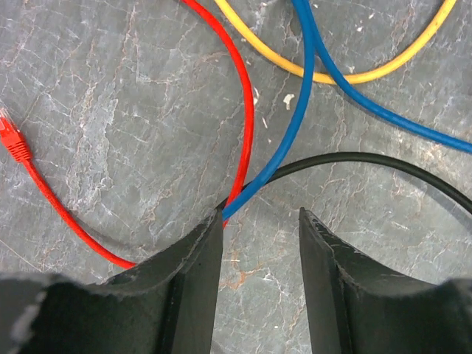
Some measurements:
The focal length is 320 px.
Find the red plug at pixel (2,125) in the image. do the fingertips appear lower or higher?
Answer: lower
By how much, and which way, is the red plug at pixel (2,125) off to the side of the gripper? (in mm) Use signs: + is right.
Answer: -208
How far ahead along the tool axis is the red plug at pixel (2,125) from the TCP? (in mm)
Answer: 114
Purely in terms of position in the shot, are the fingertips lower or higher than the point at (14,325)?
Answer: higher
